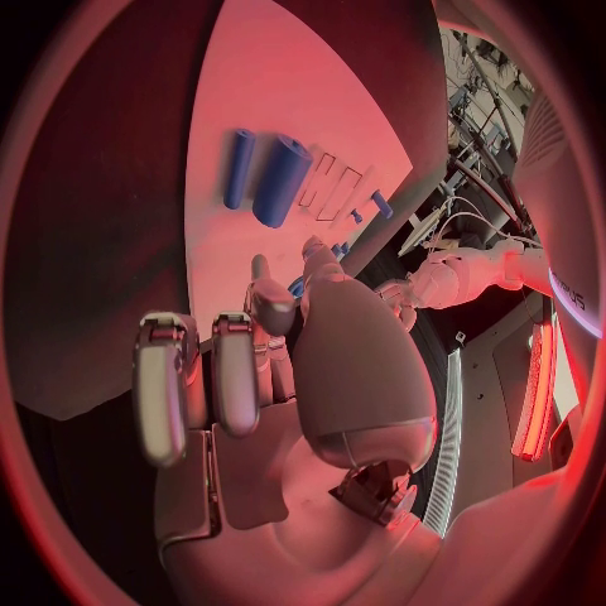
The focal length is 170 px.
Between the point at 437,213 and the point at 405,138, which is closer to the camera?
the point at 405,138

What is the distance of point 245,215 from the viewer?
0.520 feet

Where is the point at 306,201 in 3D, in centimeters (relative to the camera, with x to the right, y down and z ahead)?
(0.9, -9.1, 17.8)

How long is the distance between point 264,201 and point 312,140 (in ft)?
0.220

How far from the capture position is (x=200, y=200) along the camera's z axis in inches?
4.52

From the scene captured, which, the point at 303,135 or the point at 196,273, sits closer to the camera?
the point at 303,135

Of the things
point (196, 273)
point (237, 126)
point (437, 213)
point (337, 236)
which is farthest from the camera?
point (437, 213)

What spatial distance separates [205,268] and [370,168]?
24.8cm

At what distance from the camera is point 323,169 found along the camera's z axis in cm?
15.3

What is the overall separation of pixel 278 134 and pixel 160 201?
0.101 metres

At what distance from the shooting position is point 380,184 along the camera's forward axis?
0.254m

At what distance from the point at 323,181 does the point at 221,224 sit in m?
0.112

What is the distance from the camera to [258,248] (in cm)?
21.0

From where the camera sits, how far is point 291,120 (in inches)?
4.19

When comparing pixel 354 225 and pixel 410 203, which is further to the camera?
pixel 410 203

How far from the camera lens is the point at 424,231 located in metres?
1.247

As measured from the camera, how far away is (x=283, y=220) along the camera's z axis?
0.148 meters

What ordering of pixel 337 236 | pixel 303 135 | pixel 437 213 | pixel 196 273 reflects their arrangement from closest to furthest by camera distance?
pixel 303 135 < pixel 196 273 < pixel 337 236 < pixel 437 213

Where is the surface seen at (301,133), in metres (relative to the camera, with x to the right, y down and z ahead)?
(0.002, -0.118, 0.120)

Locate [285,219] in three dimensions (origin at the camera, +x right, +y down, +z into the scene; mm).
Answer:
(-15, -82, 199)

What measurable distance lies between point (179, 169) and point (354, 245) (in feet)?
1.398

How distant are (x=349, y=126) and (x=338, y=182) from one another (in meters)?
0.052

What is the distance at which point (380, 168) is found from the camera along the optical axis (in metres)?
0.218
